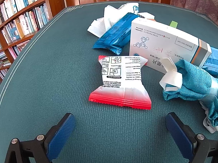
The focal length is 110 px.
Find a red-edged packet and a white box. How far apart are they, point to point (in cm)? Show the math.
Red-edged packet: pixel (122, 79), depth ≈ 11.2 cm
White box: pixel (166, 45), depth ≈ 11.6 cm
Difference across the image ≈ 6.5 cm
Depth difference = 11.6 - 11.2 = 0.4 cm
Straight-line distance = sqrt(difference across the image^2 + depth difference^2) = sqrt(6.5^2 + 0.4^2) = 6.5 cm
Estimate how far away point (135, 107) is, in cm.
11.5
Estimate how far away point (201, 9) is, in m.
0.387
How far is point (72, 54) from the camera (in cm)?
18.0
